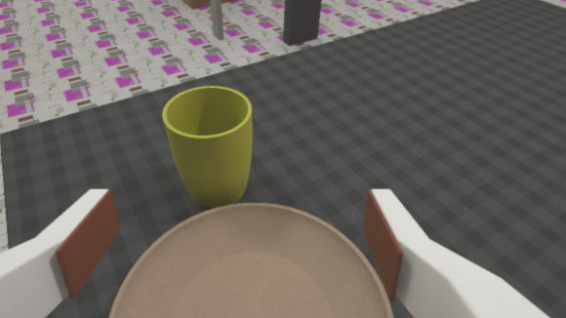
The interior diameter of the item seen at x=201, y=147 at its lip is 5.5 cm.
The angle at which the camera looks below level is 43°.
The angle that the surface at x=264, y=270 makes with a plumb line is 90°.
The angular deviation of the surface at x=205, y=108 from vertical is 1°.
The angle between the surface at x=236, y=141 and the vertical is 0°.
